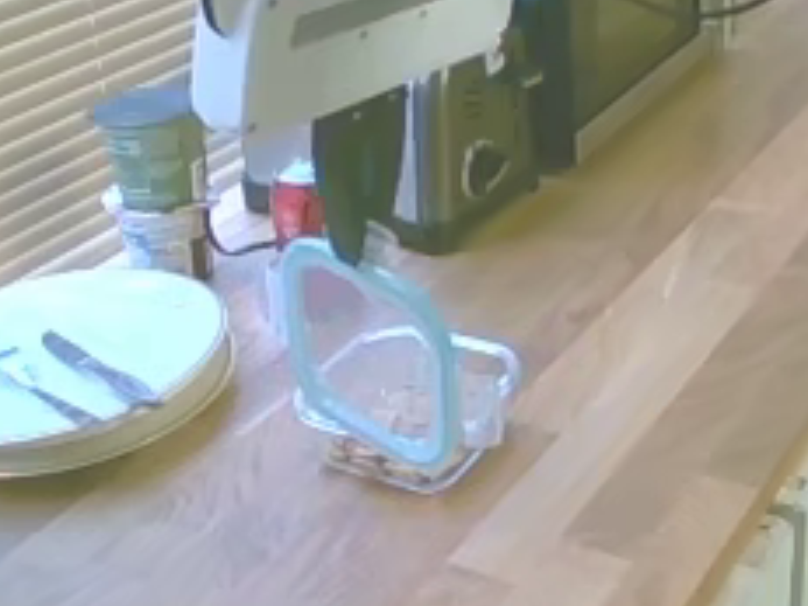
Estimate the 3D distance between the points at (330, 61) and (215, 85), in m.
0.058
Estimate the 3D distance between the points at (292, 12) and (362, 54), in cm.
5.7
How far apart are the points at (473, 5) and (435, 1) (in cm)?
3.3
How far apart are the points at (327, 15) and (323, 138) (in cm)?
8.2
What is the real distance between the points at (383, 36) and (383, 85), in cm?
2.7
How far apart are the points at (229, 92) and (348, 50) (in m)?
0.068
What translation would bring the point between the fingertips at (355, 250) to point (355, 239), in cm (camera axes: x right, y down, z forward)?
0.2, -0.5, -1.8
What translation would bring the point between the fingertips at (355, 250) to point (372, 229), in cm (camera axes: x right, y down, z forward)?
1.0, -1.1, -1.2
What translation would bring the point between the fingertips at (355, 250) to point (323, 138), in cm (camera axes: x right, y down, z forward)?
-1.2, -5.6, -4.4
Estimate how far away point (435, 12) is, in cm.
68.6
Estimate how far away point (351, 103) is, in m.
0.669
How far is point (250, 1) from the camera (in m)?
0.582
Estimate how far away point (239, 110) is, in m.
0.600
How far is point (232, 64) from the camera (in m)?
0.593
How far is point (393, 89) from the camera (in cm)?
69.2
